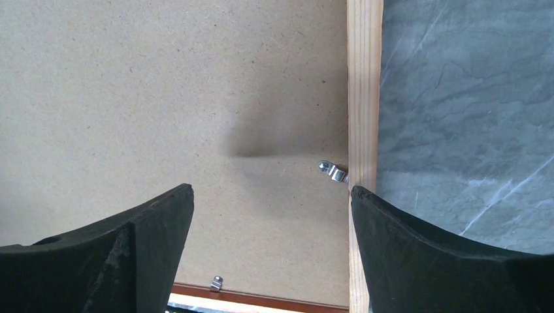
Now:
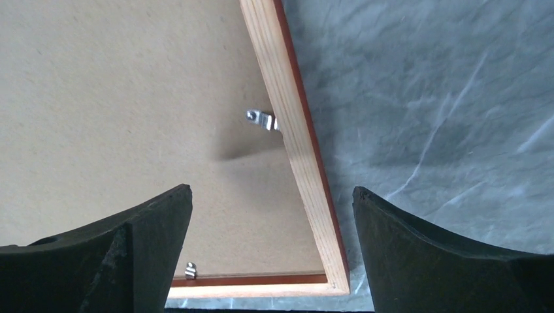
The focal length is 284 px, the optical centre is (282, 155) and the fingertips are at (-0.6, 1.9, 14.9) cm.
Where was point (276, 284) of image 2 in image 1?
[298, 310]
